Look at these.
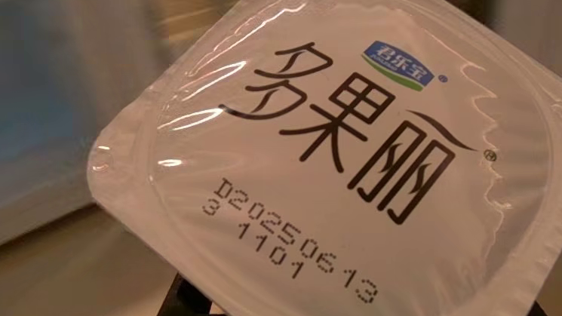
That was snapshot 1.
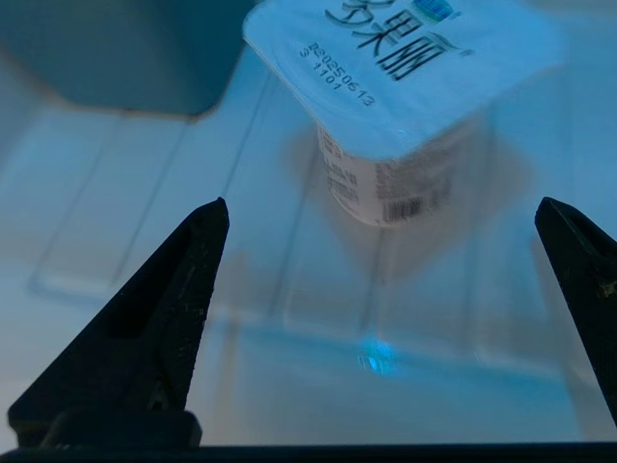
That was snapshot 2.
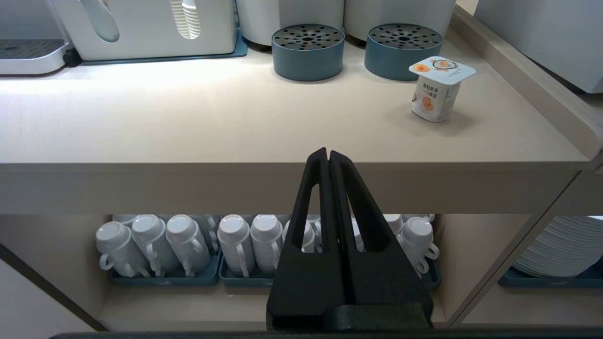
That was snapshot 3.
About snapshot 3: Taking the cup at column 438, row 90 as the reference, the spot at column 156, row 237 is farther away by 0.325m.
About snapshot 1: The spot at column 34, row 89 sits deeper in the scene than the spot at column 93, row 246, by 0.153m.
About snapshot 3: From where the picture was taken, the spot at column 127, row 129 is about 0.403m away.
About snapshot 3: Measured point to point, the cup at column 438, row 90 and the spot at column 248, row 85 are 0.278m apart.
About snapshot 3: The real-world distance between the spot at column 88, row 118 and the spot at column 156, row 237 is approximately 0.354m.
